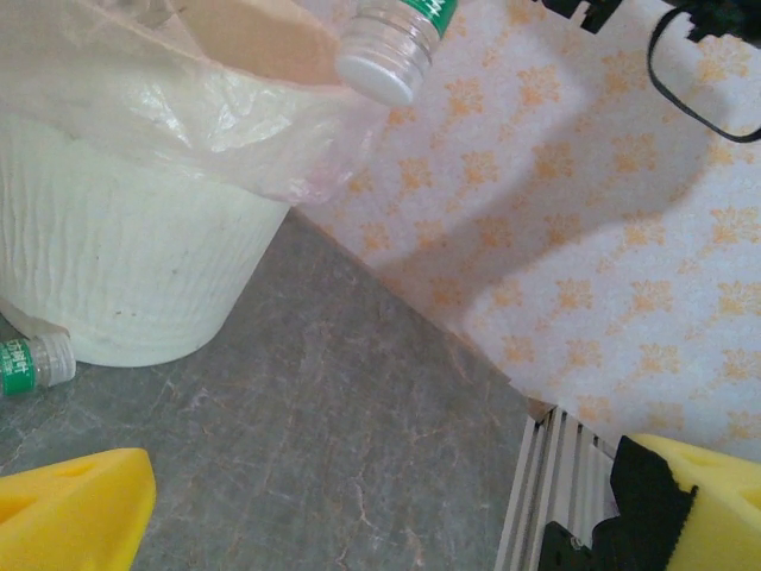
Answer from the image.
the bottle at (x=392, y=38) relative to the jaws, all three axes please
No need to be exact.
Right by 0 centimetres, up by 8 centimetres and forward by 15 centimetres
